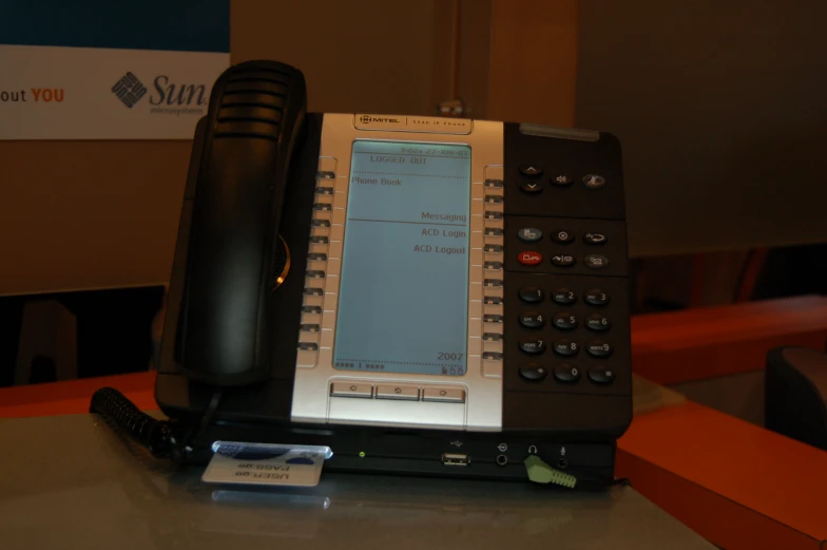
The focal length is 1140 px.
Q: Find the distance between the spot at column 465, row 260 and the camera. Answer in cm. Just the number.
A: 57.8
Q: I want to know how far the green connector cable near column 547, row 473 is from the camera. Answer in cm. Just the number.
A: 54.6
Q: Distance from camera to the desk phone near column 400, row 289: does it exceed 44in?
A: No.
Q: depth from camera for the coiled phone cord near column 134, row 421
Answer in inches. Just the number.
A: 22.8
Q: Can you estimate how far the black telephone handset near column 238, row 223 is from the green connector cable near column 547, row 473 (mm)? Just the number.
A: 189
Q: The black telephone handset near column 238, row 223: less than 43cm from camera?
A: No.
